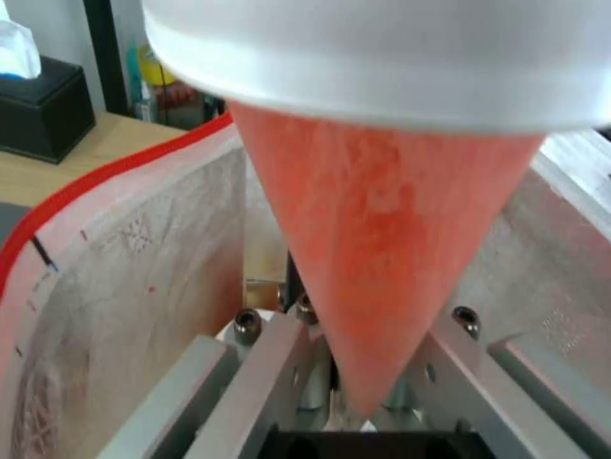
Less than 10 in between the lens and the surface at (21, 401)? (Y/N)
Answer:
Y
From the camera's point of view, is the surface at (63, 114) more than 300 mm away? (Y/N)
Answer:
Y
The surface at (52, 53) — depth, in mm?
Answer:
690
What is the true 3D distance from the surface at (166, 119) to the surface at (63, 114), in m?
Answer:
0.365
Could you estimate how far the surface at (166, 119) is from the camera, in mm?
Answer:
909
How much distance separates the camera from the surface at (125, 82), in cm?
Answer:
85.9
